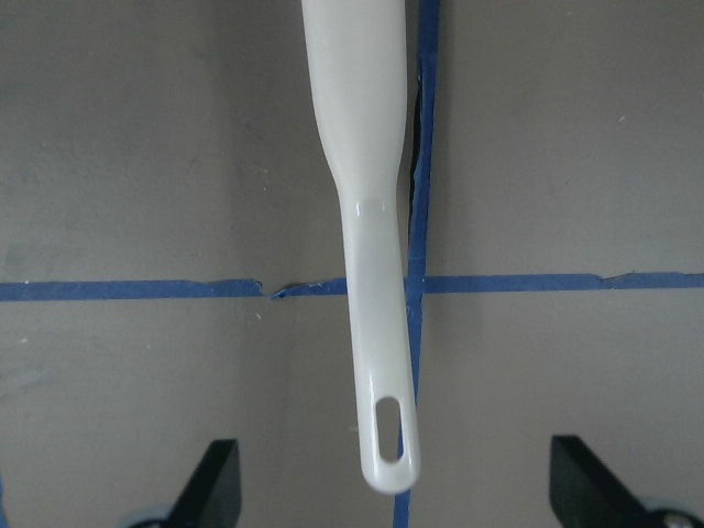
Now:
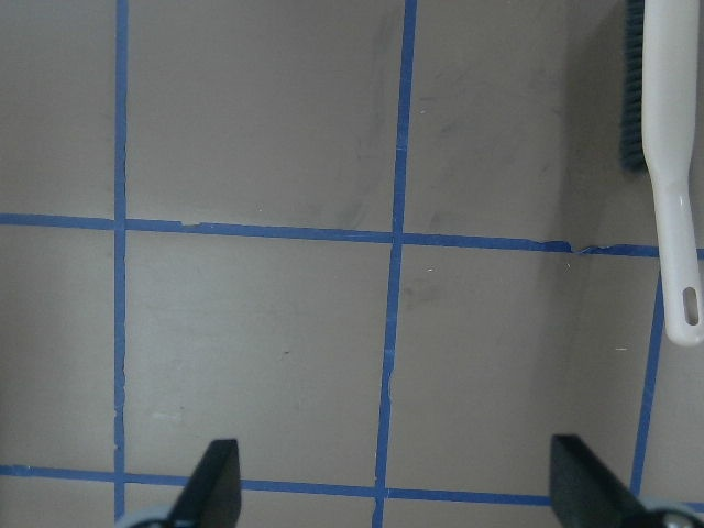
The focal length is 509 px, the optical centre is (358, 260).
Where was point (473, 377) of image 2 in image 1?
[132, 490]
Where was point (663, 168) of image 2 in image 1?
[349, 173]
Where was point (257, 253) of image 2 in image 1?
out of view
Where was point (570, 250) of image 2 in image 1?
[259, 292]
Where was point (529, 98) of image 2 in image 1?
[143, 29]
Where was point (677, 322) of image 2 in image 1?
[369, 455]
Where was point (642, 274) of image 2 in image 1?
hidden
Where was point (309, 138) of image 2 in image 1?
out of view
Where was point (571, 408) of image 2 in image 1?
[291, 515]
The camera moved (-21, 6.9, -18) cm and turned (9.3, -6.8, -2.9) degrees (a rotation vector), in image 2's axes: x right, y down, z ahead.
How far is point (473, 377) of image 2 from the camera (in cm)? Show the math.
Same point in image 1: (132, 490)
Lens distortion: small
Without the rotation = (132, 490) rotated by (-9.3, 6.8, 2.9) degrees = (171, 573)
Parallax in x = 171 − 473 = -302 px
Pixels from centre = 171 − 358 = -187 px
Depth = (focal length × move right − pixels from centre × move ahead) / parallax = (509 × (-21) − (-187) × (-18)) / (-302) = (-10689 − 3366) / (-302) = -14055 / (-302) = 46.5 cm
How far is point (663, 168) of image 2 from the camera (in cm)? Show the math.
Same point in image 1: (349, 173)
Lens distortion: small
Without the rotation = (349, 173) rotated by (-9.3, 6.8, 2.9) degrees = (412, 257)
Parallax in x = 412 − 663 = -251 px
Pixels from centre = 412 − 358 = 54 px
Depth = (focal length × move right − pixels from centre × move ahead) / parallax = (509 × (-21) − 54 × (-18)) / (-251) = (-10689 − (-972)) / (-251) = -9717 / (-251) = 38.7 cm
